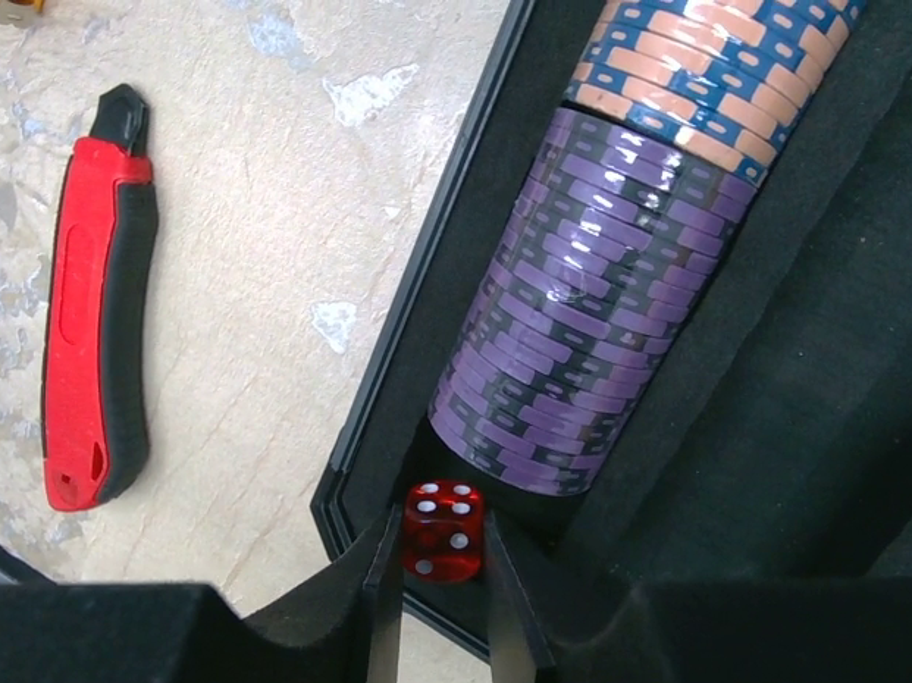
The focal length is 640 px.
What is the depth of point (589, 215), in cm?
10.9
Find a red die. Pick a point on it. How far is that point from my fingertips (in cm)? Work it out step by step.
Where the fingertips would meet: pixel (443, 518), depth ≈ 14.6 cm
Red die: pixel (444, 510), depth ≈ 14.0 cm
Ahead = object depth - fingertip depth = 14.0 - 14.6 = -0.6 cm
Right of the fingertips ≈ 0.0 cm
Down from the fingertips ≈ -0.3 cm
Total distance = √(ahead² + right² + down²) = √((-0.6)² + 0.0² + (-0.3)²) = 0.7 cm
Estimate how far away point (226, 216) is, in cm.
21.7
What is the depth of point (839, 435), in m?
0.136
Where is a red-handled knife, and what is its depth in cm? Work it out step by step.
Location: (93, 419)
Edges: (91, 507), (109, 92)
Size in the image = √((109 - 91)² + (507 - 92)²) = 415 px
True size ≈ 15.2 cm
Depth = focal length · true size / size in the image = 640 · 15.2 / 415 = 23.4 cm
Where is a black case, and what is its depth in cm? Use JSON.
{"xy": [842, 447], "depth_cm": 13.6}
